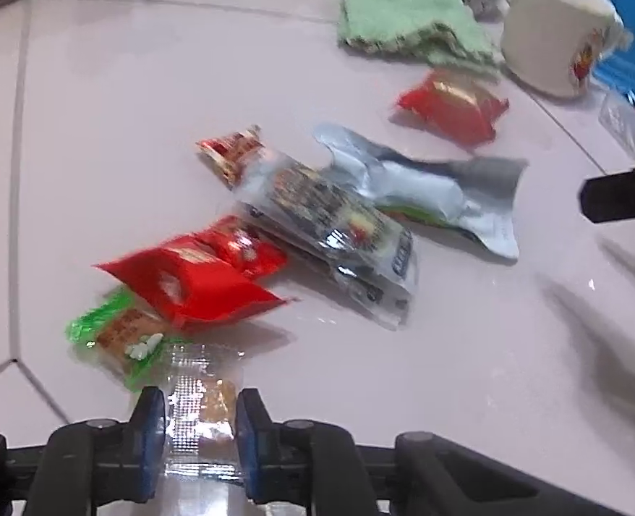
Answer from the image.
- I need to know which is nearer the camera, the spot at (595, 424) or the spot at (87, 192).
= spot at (595, 424)
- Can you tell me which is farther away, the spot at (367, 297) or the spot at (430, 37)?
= spot at (430, 37)
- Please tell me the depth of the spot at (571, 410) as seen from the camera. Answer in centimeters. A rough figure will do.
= 21
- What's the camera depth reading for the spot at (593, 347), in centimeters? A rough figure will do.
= 24
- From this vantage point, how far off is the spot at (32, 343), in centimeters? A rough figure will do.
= 19
